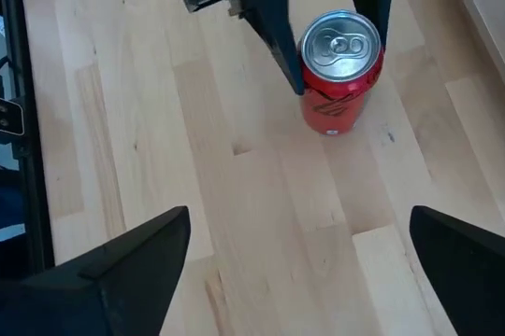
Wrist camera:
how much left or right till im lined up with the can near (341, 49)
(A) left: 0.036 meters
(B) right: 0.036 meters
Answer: (B) right: 0.036 meters
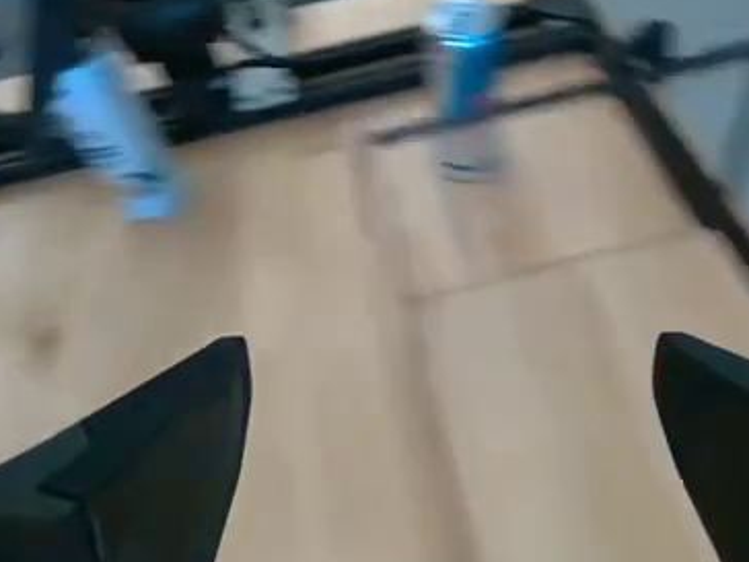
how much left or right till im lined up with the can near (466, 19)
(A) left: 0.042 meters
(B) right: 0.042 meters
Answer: (B) right: 0.042 meters
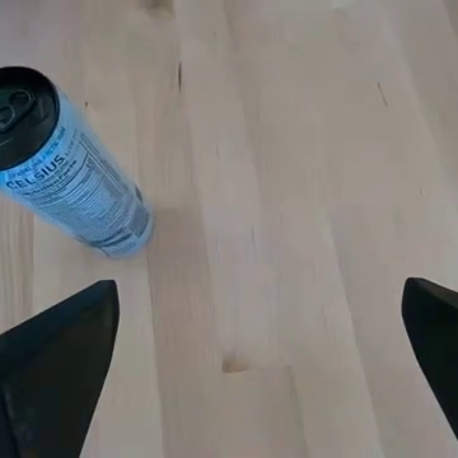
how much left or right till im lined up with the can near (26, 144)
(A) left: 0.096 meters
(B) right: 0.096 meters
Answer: (A) left: 0.096 meters
